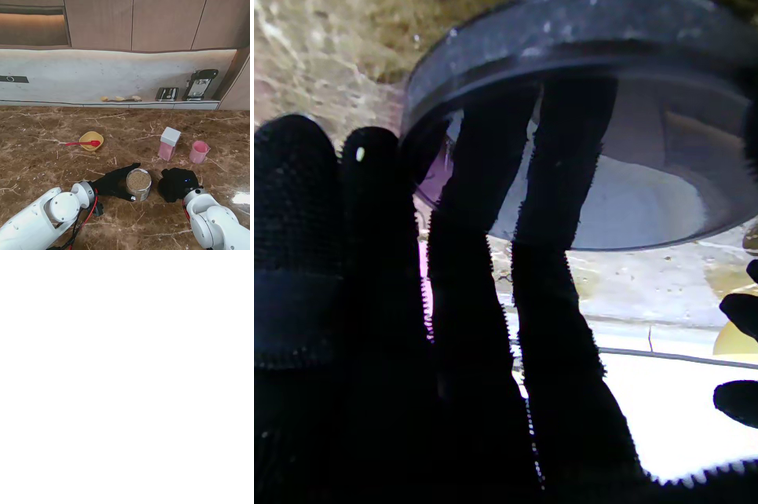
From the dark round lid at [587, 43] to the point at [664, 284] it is 258mm.
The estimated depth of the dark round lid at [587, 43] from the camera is 70mm.
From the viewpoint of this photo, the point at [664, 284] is 303mm away.
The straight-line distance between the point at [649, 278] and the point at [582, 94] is 234mm.
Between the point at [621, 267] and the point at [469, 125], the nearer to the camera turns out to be the point at [469, 125].
